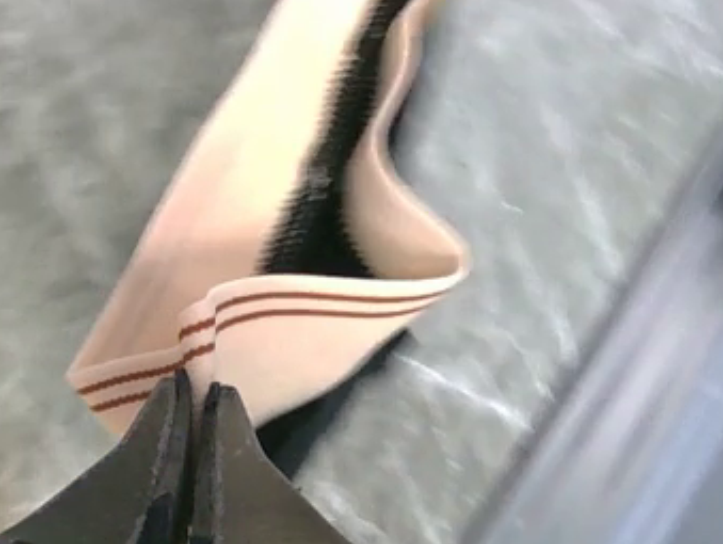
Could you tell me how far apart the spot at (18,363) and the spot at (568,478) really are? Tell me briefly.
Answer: Around 26.2 cm, point to point.
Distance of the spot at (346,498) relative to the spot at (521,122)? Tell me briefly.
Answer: 19.6 cm or so.
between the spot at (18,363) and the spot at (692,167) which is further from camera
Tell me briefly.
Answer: The spot at (692,167), it's more distant.
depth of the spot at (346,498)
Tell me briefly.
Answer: It's 35.6 cm away.
